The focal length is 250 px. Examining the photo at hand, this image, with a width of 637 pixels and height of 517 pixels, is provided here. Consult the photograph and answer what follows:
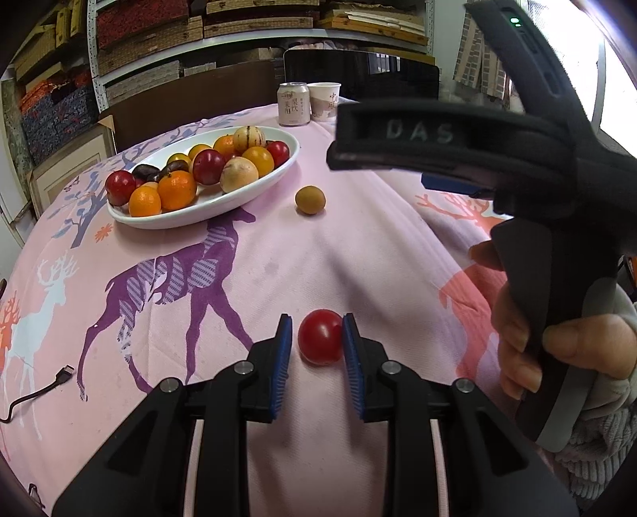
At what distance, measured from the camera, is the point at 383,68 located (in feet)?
6.54

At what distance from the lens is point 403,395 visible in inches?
2.57

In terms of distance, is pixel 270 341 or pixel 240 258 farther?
pixel 240 258

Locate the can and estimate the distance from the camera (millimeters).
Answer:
(294, 104), 405 millimeters

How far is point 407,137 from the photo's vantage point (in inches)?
2.51

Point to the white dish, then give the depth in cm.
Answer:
(255,189), 21.1 cm

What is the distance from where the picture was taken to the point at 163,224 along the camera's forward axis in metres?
0.19

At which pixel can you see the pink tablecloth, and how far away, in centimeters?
[358,255], 19.4 centimeters

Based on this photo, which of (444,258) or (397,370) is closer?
(397,370)

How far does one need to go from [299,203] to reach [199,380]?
17.1 centimetres

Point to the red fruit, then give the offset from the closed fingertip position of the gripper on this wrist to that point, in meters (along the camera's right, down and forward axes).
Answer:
(321,337), offset (0.004, 0.006, -0.003)

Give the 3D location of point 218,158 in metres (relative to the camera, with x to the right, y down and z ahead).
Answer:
(-0.100, -0.108, 0.225)

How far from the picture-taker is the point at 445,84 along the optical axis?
108.9 cm

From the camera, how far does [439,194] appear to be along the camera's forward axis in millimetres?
239

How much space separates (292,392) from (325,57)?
10.074ft

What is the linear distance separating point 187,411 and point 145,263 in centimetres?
18.0

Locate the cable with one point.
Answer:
(38, 392)

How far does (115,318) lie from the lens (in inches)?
5.89

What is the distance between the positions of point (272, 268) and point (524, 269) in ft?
0.54

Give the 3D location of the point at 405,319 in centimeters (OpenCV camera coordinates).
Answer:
(6.0, 3.8, 15.1)

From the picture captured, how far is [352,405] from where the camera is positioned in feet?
0.39

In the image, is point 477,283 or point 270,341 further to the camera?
point 477,283
